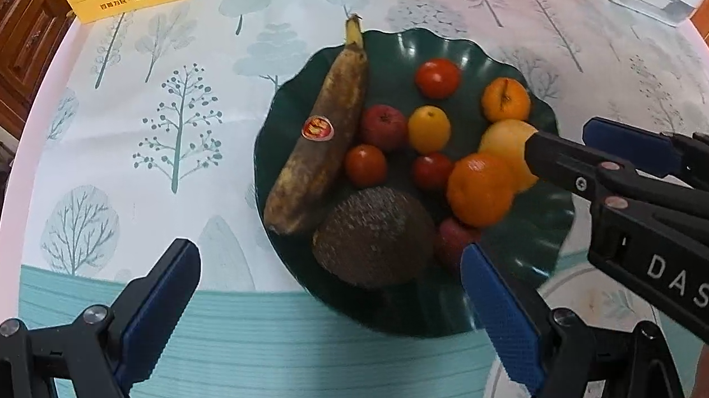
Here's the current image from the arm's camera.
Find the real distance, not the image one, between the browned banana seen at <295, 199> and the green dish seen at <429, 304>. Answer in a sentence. It's about 10.9 centimetres.
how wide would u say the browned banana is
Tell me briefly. Just about 3.4 centimetres.
